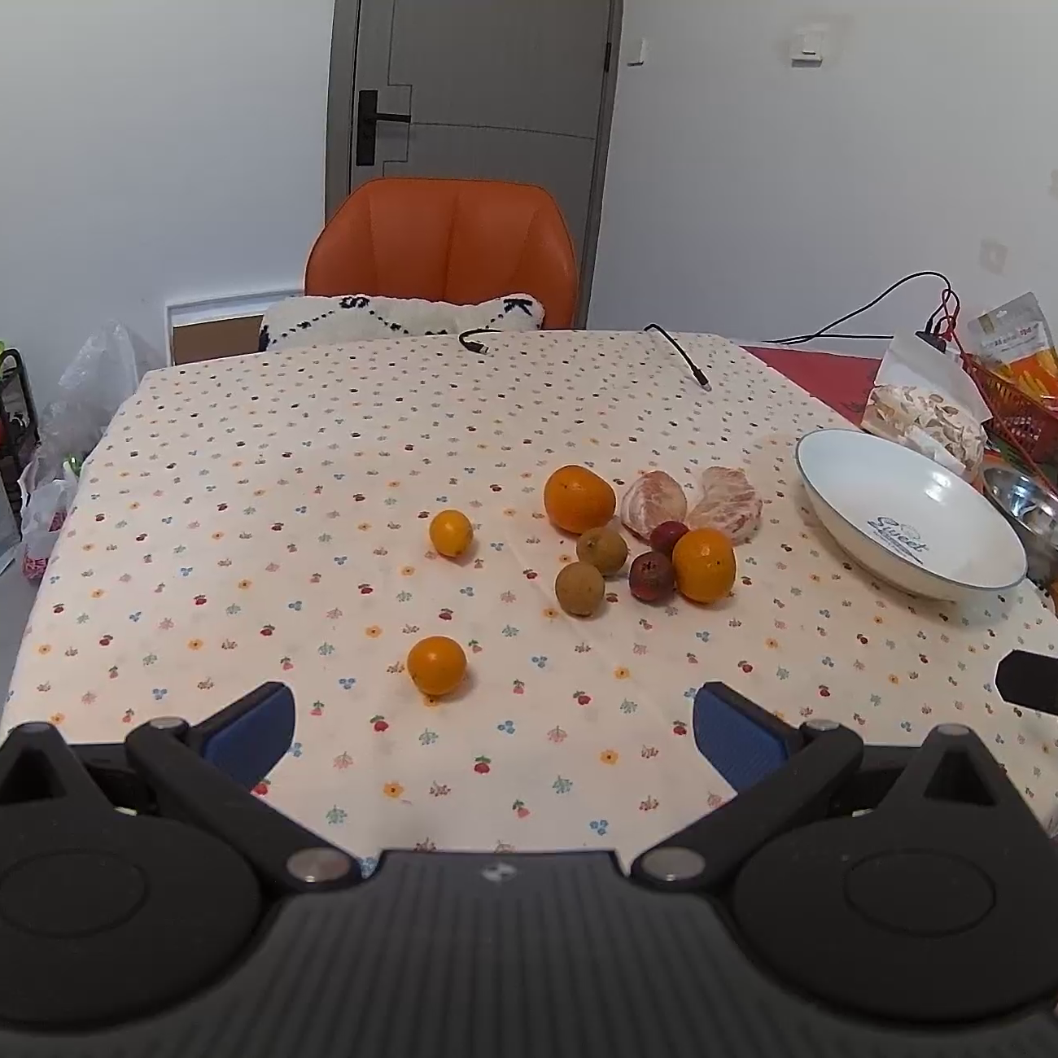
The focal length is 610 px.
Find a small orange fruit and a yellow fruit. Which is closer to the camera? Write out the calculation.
Small orange fruit: at (578, 497), depth ≈ 34.2 cm
Yellow fruit: at (438, 662), depth ≈ 25.0 cm
Depths: 25.0 < 34.2
Closer: yellow fruit
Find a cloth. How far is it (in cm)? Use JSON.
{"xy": [243, 538], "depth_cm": 33.4}
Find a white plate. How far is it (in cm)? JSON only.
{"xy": [908, 519], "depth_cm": 40.6}
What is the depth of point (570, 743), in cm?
24.3
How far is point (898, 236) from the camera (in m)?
0.835
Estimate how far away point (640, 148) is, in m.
1.491
